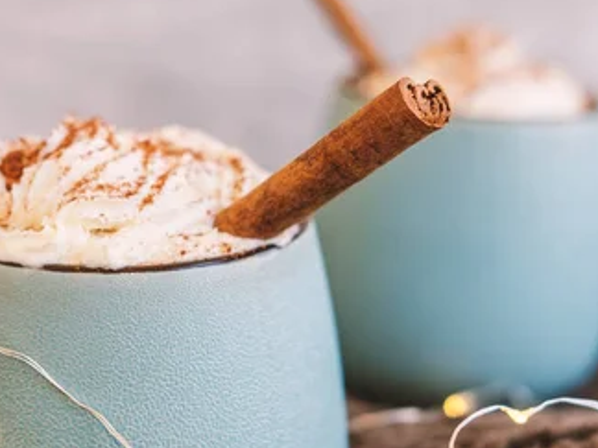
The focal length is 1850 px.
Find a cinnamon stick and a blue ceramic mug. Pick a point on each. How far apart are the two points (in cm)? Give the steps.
Cinnamon stick: pixel (338, 159), depth: about 38.4 cm
Blue ceramic mug: pixel (499, 257), depth: about 50.9 cm
Offset across the image: about 4.9 cm
Depth offset = 50.9 - 38.4 = 12.5 cm
Straight-line distance = sqrt(offset across the image^2 + depth offset^2) = sqrt(4.9^2 + 12.5^2) = 13.4 cm
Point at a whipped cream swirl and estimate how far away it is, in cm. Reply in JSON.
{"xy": [100, 200], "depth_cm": 39.1}
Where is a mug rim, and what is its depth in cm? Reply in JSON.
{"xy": [130, 268], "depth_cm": 38.3}
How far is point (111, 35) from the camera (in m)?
0.682
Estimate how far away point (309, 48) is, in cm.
70.4
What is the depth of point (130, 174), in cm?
40.2
